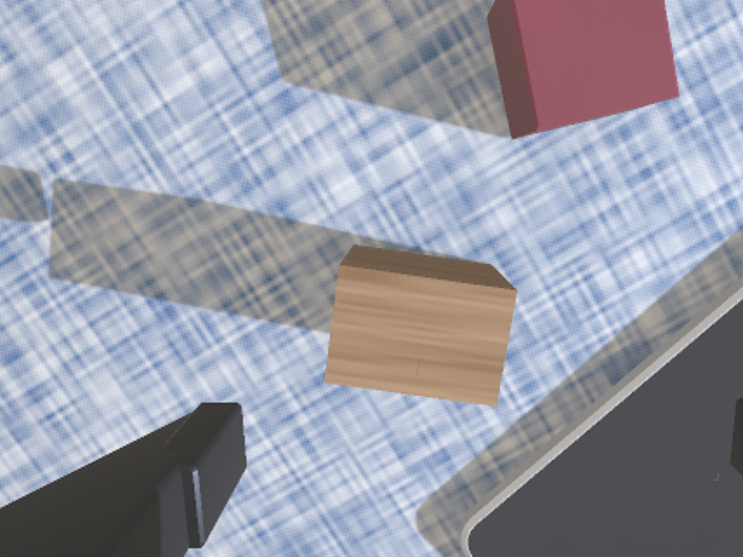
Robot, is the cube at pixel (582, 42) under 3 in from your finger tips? No.
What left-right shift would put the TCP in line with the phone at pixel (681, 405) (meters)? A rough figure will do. The off-center distance of the phone at pixel (681, 405) from the gripper centerline is 0.06 m right.
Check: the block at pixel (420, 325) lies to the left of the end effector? Yes.
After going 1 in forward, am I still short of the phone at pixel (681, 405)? Yes.
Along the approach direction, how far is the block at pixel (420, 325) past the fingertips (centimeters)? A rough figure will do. To be level with the block at pixel (420, 325), the gripper must still advance 4 cm.
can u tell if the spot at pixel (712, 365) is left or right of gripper Relative to my fingers, the spot at pixel (712, 365) is on my right.
